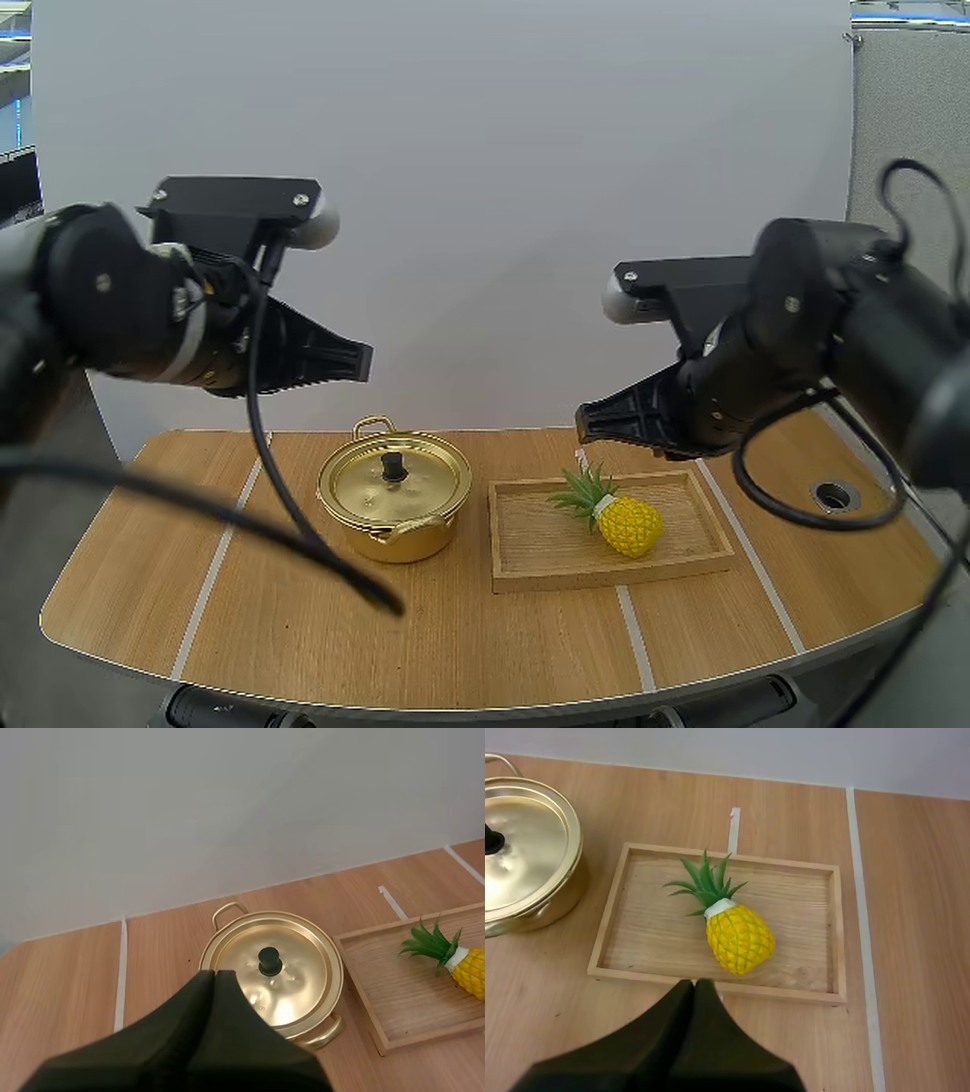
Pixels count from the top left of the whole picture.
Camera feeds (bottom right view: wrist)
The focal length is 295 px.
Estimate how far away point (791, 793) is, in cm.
42.2
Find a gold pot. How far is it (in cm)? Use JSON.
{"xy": [523, 857], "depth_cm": 28.2}
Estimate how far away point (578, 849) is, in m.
0.289
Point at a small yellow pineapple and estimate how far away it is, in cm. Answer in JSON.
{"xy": [731, 928], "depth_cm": 27.2}
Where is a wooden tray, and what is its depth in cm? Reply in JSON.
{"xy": [645, 941], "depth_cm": 32.1}
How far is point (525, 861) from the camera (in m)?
0.281
